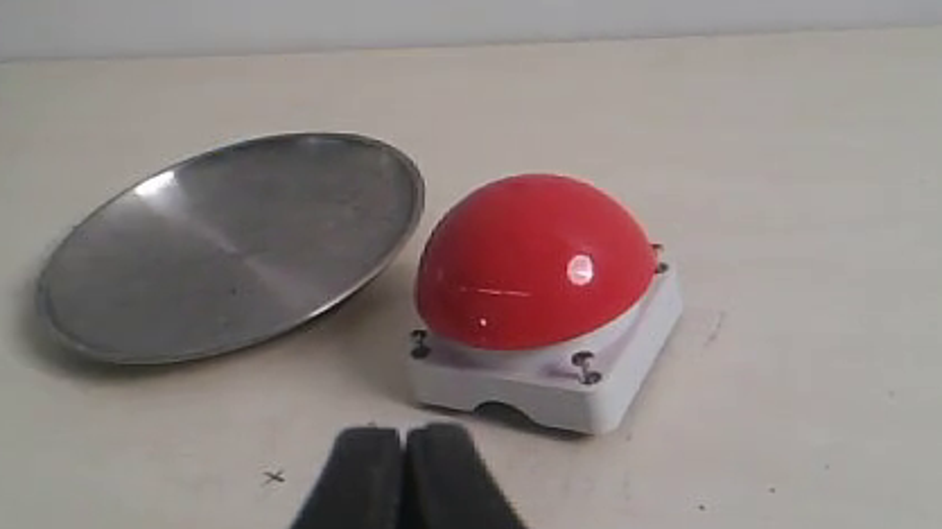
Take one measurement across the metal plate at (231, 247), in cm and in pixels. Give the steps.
Real size ≈ 19.9 cm
Edges: (42, 312), (421, 185)
Size in pixels = √((421 − 42)² + (312 − 185)²) = 400 px
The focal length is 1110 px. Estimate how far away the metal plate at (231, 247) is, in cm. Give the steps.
Distance = focal length × real size / size in pixels = 1110 × 19.9 / 400 = 55.2 cm
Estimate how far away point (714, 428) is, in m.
0.399
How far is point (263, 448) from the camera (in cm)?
44.8
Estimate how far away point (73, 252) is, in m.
0.606
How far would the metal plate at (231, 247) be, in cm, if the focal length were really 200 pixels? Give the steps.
Distance = focal length × real size / size in pixels = 200 × 19.9 / 400 = 9.9 cm
